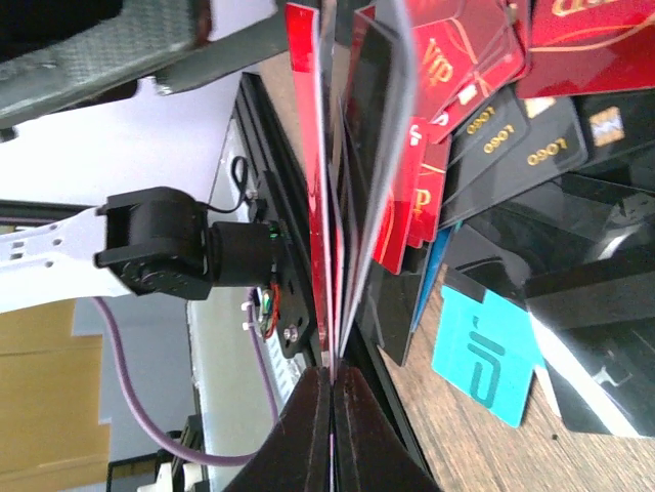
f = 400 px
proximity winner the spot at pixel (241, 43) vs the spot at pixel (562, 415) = the spot at pixel (241, 43)
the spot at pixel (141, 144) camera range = 601mm
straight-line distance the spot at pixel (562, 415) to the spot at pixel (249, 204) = 392mm
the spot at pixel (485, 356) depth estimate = 178mm
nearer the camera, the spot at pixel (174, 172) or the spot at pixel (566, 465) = the spot at pixel (566, 465)
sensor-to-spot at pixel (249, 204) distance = 476mm
